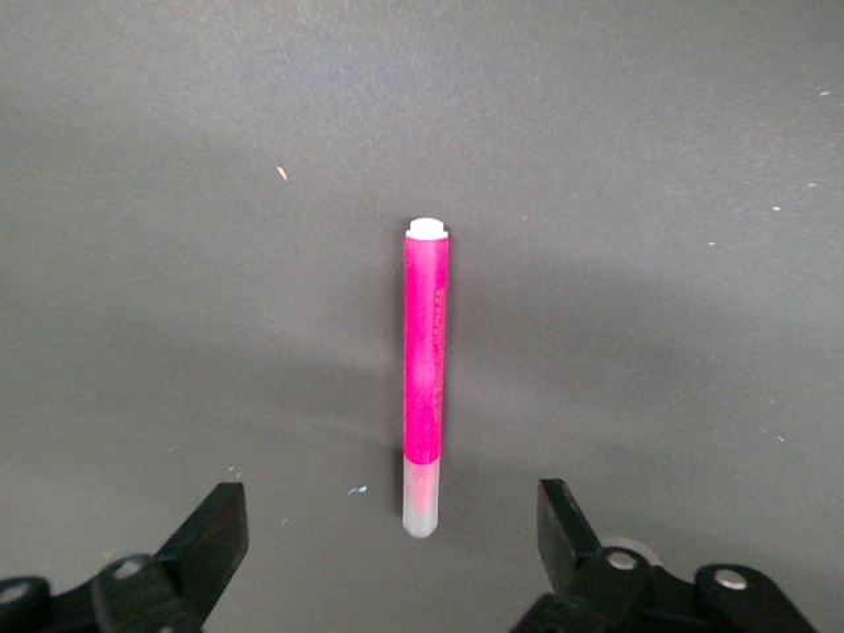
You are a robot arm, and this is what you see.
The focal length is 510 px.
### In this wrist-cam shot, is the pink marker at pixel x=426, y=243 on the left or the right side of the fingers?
right

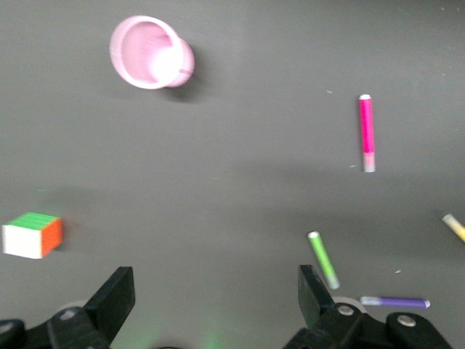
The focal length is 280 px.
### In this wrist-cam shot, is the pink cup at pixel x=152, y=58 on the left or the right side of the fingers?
left

